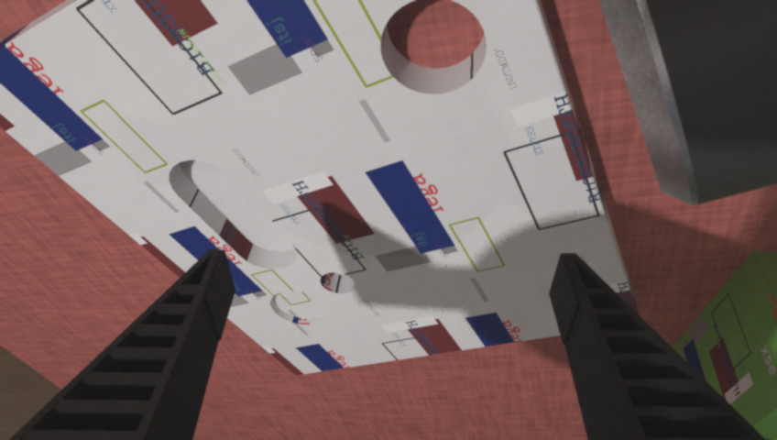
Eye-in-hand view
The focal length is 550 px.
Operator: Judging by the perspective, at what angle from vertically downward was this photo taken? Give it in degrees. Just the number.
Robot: 47
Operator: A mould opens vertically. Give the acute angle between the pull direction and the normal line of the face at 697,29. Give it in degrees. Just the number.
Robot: 16
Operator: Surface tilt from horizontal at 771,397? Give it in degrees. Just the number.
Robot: 90
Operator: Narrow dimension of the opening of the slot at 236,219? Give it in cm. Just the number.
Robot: 2.6
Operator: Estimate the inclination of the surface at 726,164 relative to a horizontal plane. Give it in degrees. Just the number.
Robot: 14
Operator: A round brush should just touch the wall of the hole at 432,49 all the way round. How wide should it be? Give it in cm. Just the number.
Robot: 2.9
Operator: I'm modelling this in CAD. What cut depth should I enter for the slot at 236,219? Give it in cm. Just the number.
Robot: 1.0
